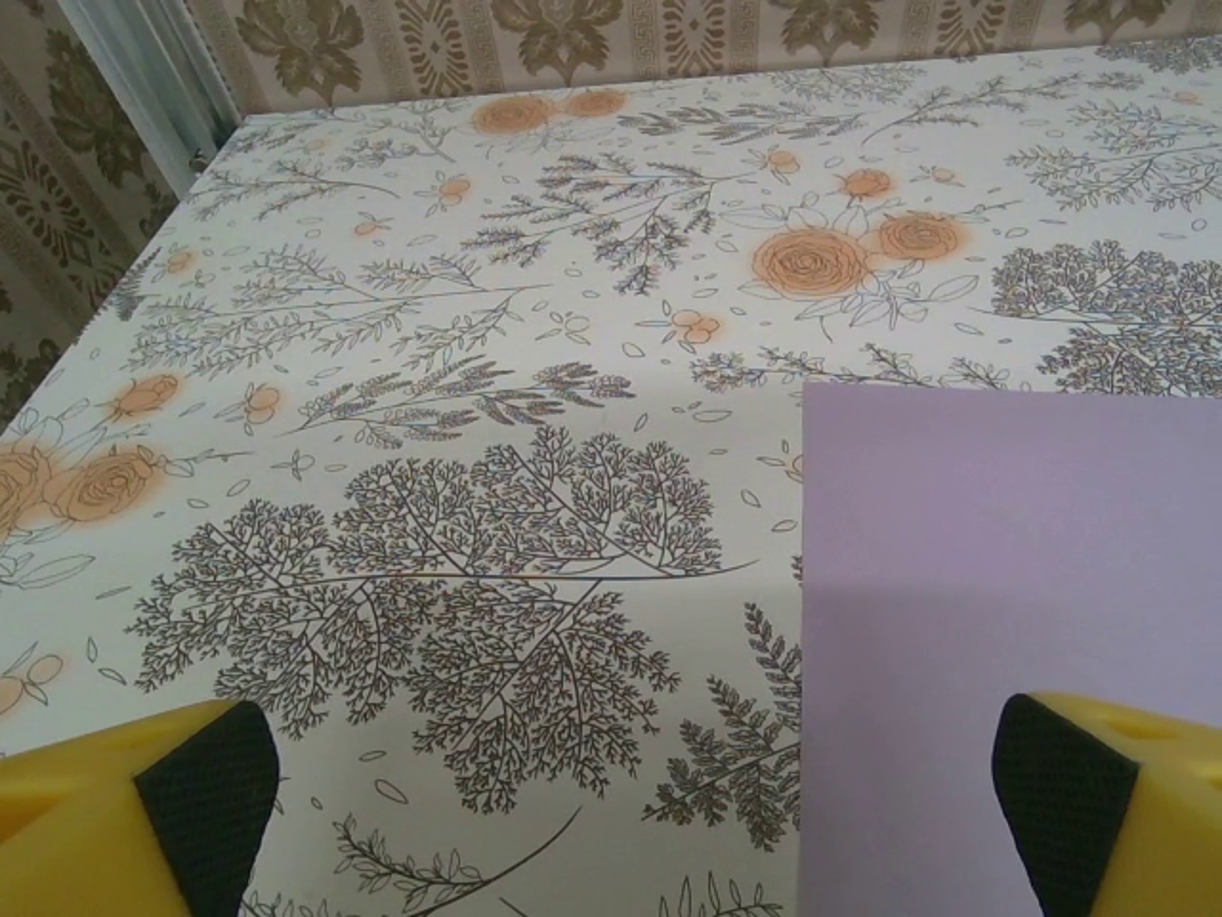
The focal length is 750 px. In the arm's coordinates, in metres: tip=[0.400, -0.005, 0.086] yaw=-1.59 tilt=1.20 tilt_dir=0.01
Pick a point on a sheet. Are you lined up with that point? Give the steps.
Sheet: at (413, 459)
Spot straight below the gripper: (663, 874)
Gap right in the picture ≈ -0.069 m
Gap up in the picture ≈ 0.113 m
Picture right, in the arm's axes = (cos(yaw), sin(yaw)) = (cos(-1.59), sin(-1.59)) = (-0.019, -1.000)
Picture up, in the arm's axes = (-sin(yaw), cos(yaw)) = (1.000, -0.019)
Move = gap right × picture right + gap up × picture up = -0.069 × (-0.019, -1.000) + 0.113 × (1.000, -0.019) = (0.114, 0.067) m
Goal = tip + move = (0.400, -0.005) + (0.114, 0.067) = (0.514, 0.062) m
Length of the move = √(0.114² + 0.067²) = 0.132 m
Lined up (within 0.02 m)? 0.132 ≥ 0.02, so no
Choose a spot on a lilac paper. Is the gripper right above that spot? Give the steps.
Lilac paper: at (1007, 543)
Spot straight below the gripper: (663, 874)
Gap right in the picture ≈ 0.089 m
Gap up in the picture ≈ 0.070 m
Picture right, in the arm's axes = (cos(yaw), sin(yaw)) = (cos(-1.59), sin(-1.59)) = (-0.019, -1.000)
Picture up, in the arm's axes = (-sin(yaw), cos(yaw)) = (1.000, -0.019)
Move = gap right × picture right + gap up × picture up = 0.089 × (-0.019, -1.000) + 0.070 × (1.000, -0.019) = (0.068, -0.090) m
Goal = tip + move = (0.400, -0.005) + (0.068, -0.090) = (0.468, -0.095) m
Length of the move = √(0.068² + (-0.090)²) = 0.113 m
Lined up (within 0.02 m)? 0.113 ≥ 0.02, so no
